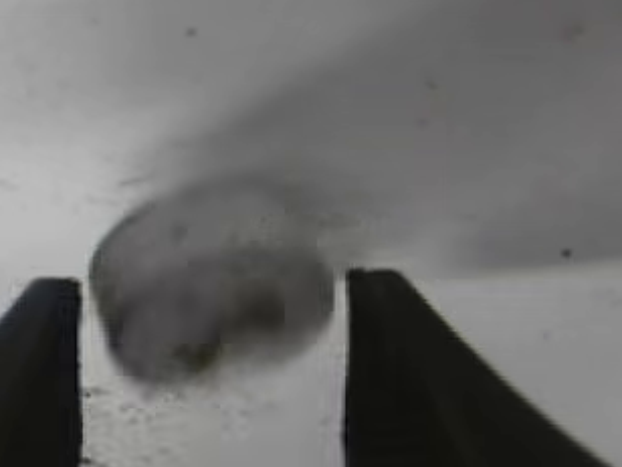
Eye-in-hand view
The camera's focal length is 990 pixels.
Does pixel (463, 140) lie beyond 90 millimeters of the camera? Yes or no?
Yes
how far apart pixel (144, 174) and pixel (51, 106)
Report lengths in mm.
15 millimeters
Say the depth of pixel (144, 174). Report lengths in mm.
128 millimeters
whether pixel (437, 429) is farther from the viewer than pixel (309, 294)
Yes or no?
No
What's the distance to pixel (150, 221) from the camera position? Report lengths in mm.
130 millimeters
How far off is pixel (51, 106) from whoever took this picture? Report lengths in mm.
122 millimeters
